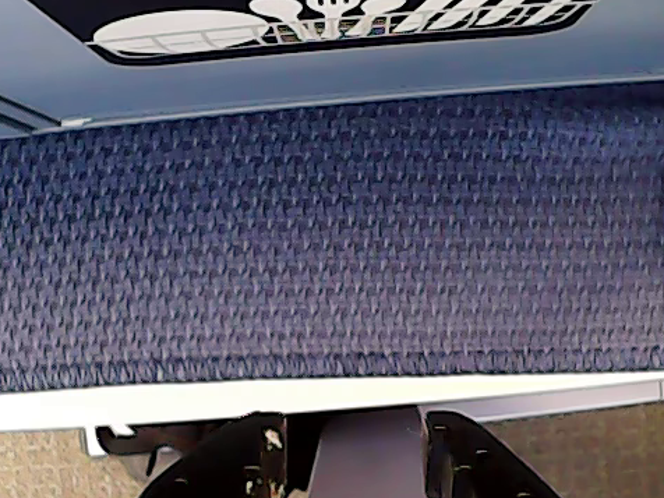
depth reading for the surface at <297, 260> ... 0.325 metres.
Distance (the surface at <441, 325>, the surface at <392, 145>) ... 0.067 metres.
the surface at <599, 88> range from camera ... 0.320 metres.
